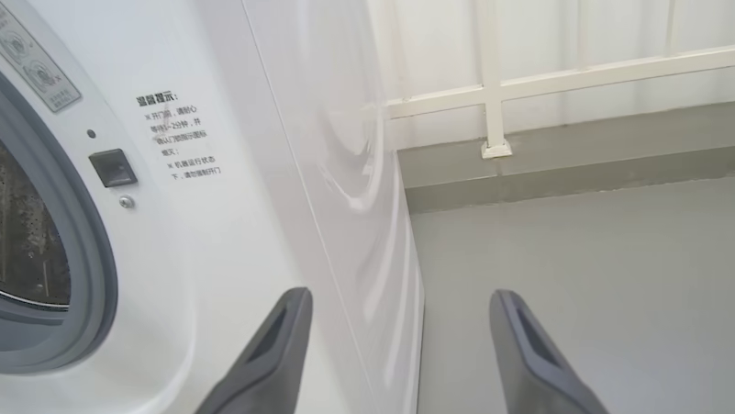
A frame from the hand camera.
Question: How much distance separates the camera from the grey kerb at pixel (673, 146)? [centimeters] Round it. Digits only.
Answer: 93

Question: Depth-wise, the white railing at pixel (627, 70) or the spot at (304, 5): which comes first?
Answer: spot at (304, 5)

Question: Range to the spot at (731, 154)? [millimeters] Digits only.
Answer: 888

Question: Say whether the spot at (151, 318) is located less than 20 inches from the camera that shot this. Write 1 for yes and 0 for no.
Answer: 1

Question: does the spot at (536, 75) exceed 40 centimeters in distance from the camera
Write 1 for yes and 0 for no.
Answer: 1

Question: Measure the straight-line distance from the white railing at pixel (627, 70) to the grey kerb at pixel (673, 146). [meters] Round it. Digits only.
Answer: 0.19

